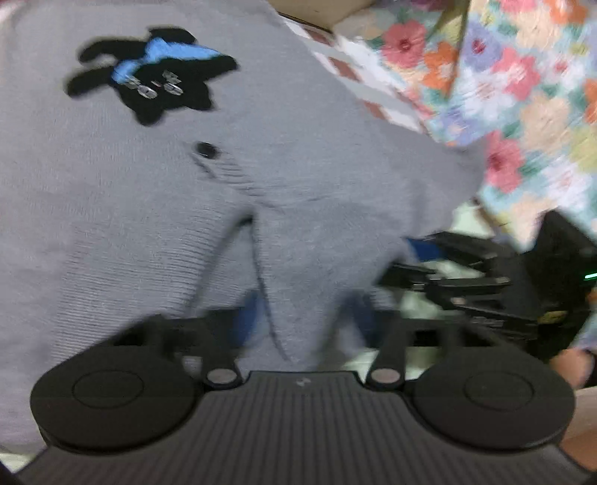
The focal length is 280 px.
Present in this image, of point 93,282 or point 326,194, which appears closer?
point 93,282

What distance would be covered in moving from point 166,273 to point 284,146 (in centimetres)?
16.8

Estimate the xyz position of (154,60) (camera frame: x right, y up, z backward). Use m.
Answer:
(-0.158, 0.185, -0.224)

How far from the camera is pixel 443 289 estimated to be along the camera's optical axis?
6.48 inches

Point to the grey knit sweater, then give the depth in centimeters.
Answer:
[112, 209], 14.9 centimeters

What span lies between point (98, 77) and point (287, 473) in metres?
0.308

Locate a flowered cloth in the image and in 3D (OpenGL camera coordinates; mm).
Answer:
[522, 97], at (588, 365, -500)

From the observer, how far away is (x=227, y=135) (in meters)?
0.231

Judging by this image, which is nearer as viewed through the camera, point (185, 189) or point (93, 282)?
point (93, 282)

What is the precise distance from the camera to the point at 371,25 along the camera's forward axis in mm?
585

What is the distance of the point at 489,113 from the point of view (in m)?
0.585

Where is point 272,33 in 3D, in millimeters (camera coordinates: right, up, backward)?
(-52, 345, -387)

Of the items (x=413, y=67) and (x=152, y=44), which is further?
(x=413, y=67)

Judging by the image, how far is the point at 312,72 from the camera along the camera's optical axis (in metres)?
0.378

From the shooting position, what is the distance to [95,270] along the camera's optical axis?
126 millimetres

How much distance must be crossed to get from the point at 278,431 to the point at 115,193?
6.91 inches

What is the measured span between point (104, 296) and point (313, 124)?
0.275m

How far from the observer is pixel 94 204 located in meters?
0.143

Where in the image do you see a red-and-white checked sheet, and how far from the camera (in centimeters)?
(358, 86), 49.2 centimeters

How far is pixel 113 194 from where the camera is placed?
0.504 feet
